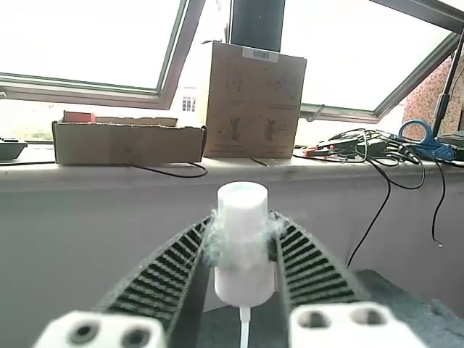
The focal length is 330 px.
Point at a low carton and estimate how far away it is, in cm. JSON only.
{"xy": [127, 143], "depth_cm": 41.1}
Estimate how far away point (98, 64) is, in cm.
77.8
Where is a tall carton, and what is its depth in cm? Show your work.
Pixel: (254, 101)
Edge pixels: (249, 157), (259, 49)
Span in pixels = √((259 - 249)² + (157 - 49)²) = 108 px
Actual span ≈ 18.6 cm
Depth = focal length × actual span / span in pixels = 330 × 18.6 / 108 = 56.8 cm
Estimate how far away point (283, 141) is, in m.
0.62
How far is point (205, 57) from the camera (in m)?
0.55
